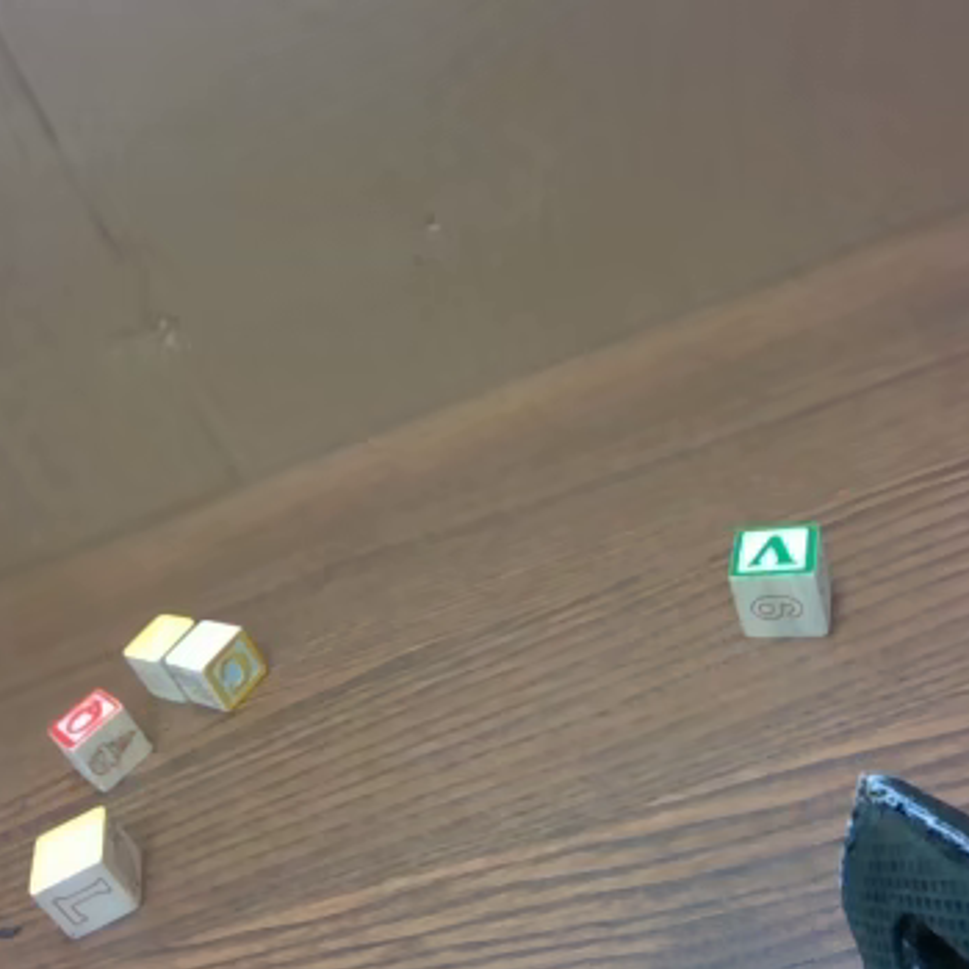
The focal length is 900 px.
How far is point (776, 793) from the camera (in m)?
0.285
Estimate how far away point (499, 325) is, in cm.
61.1
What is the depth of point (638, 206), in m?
0.574
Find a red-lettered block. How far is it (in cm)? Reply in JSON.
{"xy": [95, 732], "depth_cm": 41.1}
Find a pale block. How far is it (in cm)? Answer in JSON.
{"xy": [84, 856], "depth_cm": 34.0}
